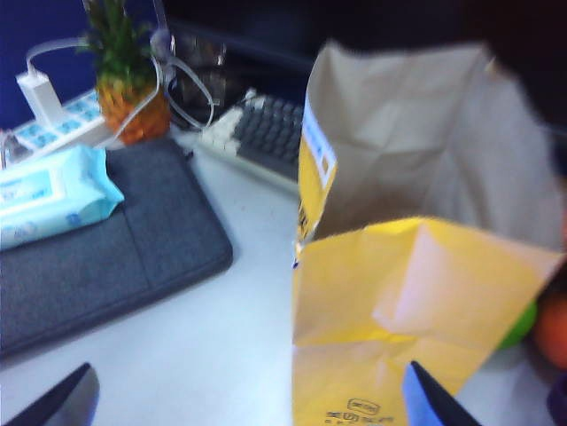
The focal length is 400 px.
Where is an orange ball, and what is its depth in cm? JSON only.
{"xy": [550, 330], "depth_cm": 36.1}
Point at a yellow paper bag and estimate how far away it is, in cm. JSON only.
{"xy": [430, 292], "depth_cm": 16.7}
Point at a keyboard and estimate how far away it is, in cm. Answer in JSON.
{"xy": [259, 132], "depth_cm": 60.1}
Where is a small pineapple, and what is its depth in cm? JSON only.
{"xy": [122, 64], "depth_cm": 56.4}
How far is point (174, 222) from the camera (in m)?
0.503
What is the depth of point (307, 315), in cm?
18.1
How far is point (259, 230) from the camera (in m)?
0.523
